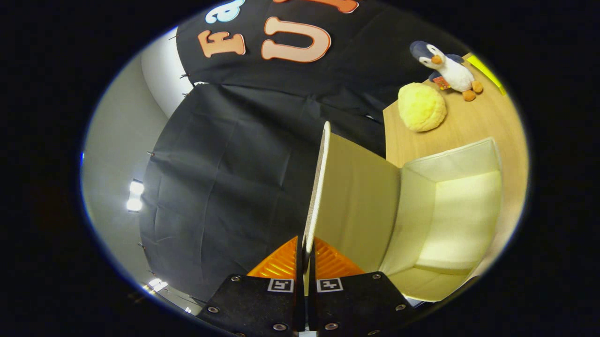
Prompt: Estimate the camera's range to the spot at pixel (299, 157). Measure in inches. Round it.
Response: Estimated at 32 inches.

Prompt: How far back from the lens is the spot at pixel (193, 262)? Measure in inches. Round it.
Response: About 25 inches.

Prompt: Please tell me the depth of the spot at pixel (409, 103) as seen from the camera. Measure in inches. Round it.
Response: I'd say 12 inches.

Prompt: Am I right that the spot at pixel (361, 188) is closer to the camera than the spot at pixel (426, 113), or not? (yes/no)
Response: yes

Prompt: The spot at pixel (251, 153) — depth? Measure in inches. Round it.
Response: Roughly 31 inches from the viewpoint.

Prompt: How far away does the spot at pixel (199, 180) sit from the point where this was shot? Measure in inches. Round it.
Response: Looks like 29 inches.

